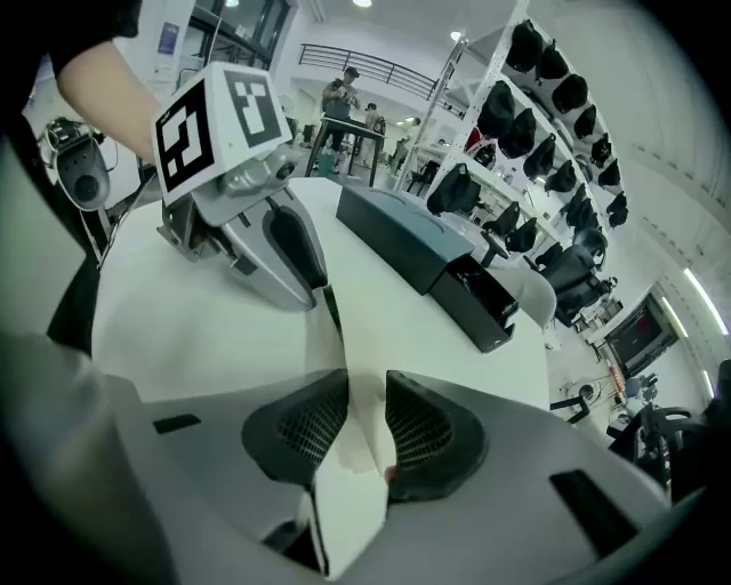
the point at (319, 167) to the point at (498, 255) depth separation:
144 cm
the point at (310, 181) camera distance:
49 cm
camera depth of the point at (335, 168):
257 cm
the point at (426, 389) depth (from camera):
7 cm
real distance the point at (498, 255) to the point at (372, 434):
116 cm
